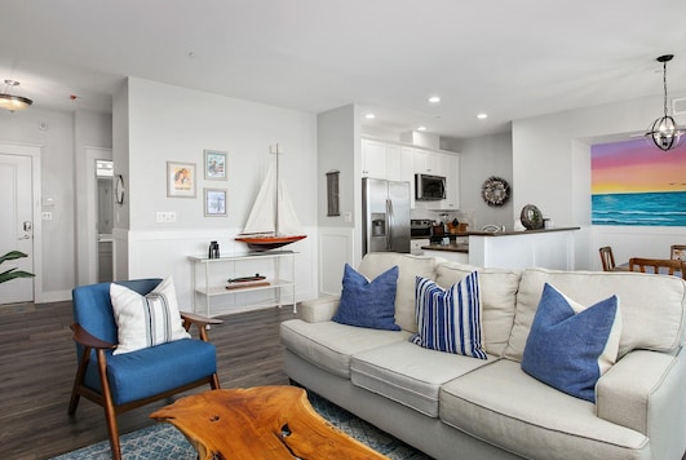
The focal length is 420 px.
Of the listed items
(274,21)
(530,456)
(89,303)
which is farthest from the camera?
(274,21)

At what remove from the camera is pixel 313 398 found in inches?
109

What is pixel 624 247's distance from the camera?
585 cm

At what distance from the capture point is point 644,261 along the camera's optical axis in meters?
3.27

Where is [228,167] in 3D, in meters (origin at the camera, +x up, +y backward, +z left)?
(0.79, -5.33, 1.44)

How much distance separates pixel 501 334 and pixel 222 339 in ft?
9.39

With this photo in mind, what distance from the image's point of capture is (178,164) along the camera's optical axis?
494cm

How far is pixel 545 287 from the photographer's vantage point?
200cm

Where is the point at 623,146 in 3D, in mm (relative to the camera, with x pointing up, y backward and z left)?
(1194, -5806, -4021)

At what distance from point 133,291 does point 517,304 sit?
2333 mm

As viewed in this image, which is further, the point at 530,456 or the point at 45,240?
the point at 45,240

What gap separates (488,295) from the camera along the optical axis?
231cm

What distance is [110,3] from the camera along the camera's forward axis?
9.96ft

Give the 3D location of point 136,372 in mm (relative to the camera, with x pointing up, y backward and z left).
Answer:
(-754, -2253, 1087)

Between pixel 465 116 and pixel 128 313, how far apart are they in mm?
5239

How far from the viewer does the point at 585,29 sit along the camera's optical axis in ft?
10.8

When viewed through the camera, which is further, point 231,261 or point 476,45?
point 231,261

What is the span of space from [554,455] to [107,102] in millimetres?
6199

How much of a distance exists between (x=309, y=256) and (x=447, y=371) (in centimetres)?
420

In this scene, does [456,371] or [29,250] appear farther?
[29,250]

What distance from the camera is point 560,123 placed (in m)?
5.76

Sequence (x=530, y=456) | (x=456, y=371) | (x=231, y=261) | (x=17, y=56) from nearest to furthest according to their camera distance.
1. (x=530, y=456)
2. (x=456, y=371)
3. (x=17, y=56)
4. (x=231, y=261)

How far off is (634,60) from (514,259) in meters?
2.22
